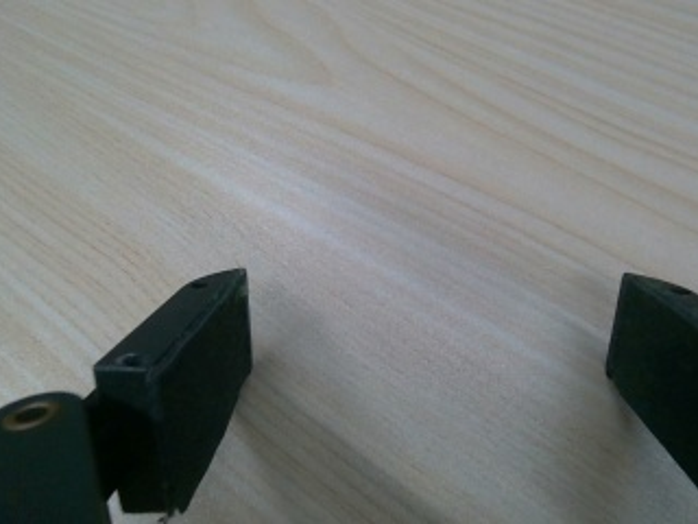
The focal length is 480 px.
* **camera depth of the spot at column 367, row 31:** 6.3 in
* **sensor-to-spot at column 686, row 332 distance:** 2.6 in
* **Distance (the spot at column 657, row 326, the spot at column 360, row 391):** 2.3 in
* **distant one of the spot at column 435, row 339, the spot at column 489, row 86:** the spot at column 489, row 86
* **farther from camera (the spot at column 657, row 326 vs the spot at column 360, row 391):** the spot at column 360, row 391
